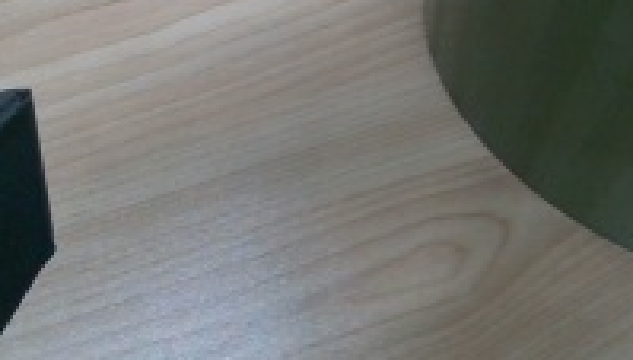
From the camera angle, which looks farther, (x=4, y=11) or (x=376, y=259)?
(x=4, y=11)

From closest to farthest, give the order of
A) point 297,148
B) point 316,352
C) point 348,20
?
point 316,352 → point 297,148 → point 348,20

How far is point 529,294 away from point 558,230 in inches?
0.78

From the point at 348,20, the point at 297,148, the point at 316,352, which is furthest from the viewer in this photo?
the point at 348,20

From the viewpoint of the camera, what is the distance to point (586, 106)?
14.2 centimetres

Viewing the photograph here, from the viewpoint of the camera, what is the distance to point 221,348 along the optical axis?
0.487 feet

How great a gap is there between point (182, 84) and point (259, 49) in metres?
0.03

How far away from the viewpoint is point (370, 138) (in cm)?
18.1

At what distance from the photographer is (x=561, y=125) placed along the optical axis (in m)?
0.15

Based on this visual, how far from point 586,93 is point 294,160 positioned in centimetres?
7.2

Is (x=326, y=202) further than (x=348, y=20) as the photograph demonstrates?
No

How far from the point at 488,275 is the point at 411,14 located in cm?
8.7

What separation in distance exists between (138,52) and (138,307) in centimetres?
7.6

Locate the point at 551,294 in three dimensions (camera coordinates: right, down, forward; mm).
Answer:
(54, 26, 160)

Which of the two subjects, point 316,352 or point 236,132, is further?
point 236,132

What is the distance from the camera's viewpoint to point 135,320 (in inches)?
5.92

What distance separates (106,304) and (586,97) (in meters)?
0.11

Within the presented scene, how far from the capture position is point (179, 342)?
14.8 centimetres

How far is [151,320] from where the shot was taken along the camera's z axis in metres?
0.15

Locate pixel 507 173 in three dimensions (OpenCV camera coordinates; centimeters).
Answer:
(4.9, -0.2, 17.8)

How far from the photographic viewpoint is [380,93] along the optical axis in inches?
7.49

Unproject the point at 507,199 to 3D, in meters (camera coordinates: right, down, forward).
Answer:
(0.048, 0.005, 0.173)

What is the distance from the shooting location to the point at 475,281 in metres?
0.16
